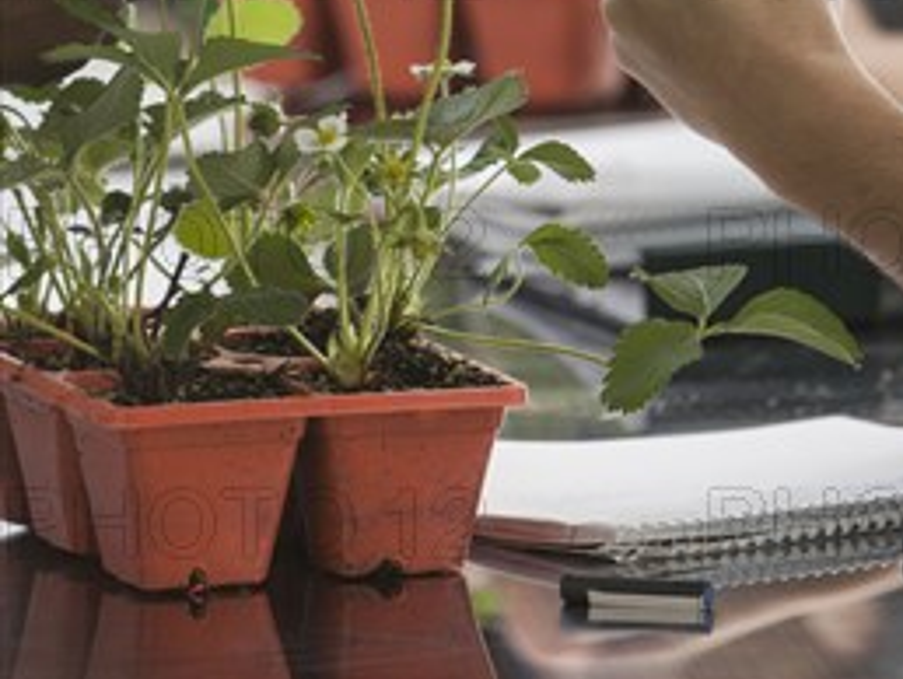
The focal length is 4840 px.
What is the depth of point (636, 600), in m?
1.505
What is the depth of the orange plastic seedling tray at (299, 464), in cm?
151.1
